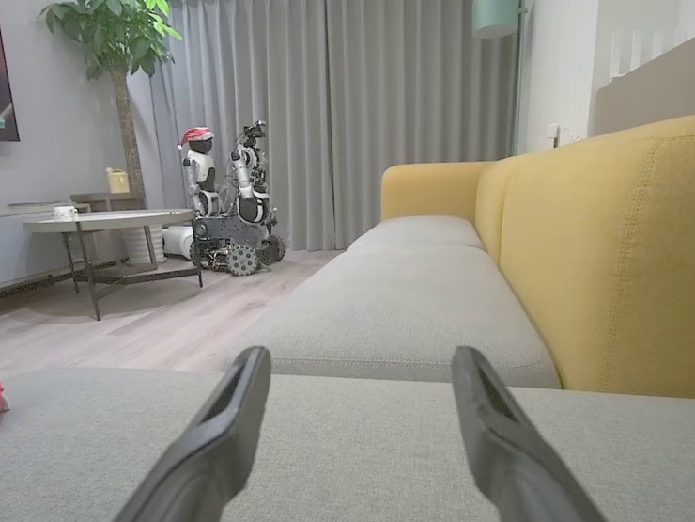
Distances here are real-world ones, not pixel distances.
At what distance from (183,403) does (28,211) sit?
8.235ft

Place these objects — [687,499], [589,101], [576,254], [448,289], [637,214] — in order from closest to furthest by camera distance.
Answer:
[687,499] → [637,214] → [576,254] → [448,289] → [589,101]

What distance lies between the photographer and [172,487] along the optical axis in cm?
6.8

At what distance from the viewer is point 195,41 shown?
3.967m

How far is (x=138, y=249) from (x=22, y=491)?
330.9cm

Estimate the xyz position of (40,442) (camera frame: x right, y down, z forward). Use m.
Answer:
(-0.291, 0.171, 0.420)

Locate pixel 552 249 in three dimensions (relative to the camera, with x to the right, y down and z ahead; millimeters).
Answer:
(375, -20, 850)

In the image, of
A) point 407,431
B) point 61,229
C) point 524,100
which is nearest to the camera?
point 407,431

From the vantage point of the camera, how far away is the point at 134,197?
3144 mm

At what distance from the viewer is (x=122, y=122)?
3.404m

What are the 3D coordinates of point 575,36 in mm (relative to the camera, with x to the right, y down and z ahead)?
(942, -922, 2010)

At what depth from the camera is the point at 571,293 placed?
714mm

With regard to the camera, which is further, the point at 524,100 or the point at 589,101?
the point at 524,100

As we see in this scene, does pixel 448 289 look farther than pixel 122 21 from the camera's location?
No

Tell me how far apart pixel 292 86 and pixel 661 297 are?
12.059 ft

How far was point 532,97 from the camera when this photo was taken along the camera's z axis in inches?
115.70

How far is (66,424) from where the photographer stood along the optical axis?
45.1 centimetres

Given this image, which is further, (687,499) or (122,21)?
(122,21)

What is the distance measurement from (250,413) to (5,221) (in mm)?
2746

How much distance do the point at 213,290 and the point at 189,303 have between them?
29.4 cm

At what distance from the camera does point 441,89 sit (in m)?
3.657

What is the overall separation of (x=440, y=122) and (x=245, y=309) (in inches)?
89.74

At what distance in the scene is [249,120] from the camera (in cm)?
396.7
